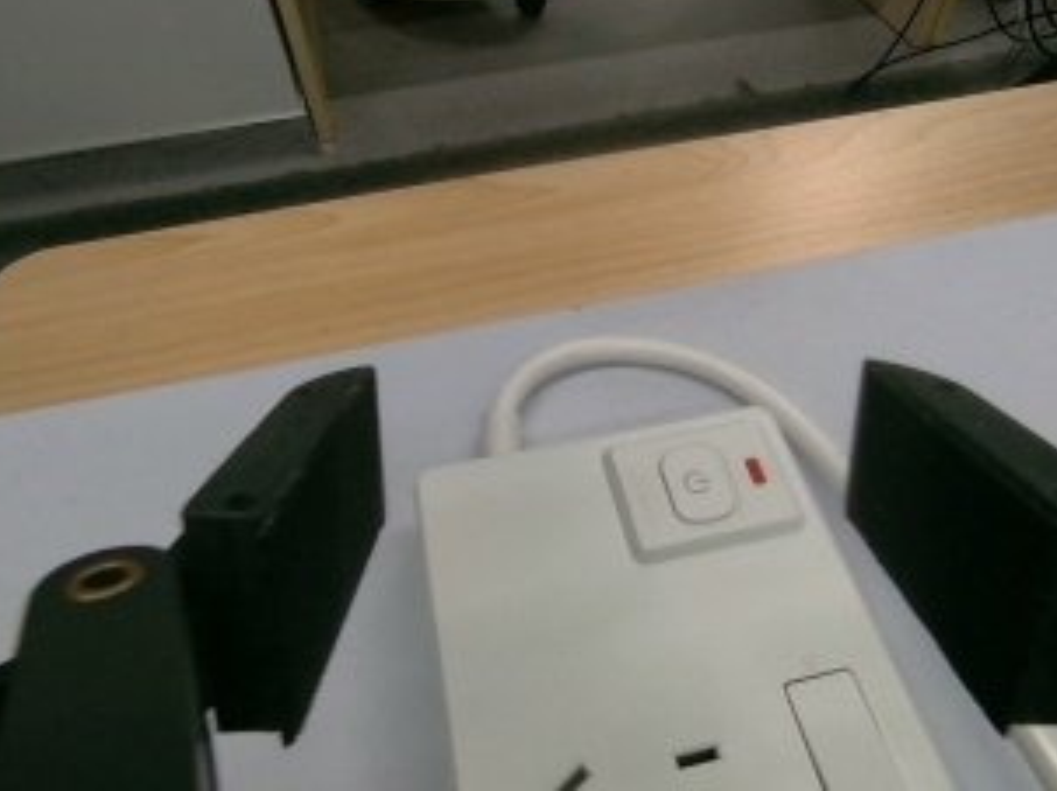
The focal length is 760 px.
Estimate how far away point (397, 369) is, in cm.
22.4
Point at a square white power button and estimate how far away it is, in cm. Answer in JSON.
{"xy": [705, 484], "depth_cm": 16.7}
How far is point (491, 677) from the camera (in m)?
0.145
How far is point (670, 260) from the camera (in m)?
0.279
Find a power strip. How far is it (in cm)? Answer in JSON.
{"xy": [666, 659], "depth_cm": 14.6}
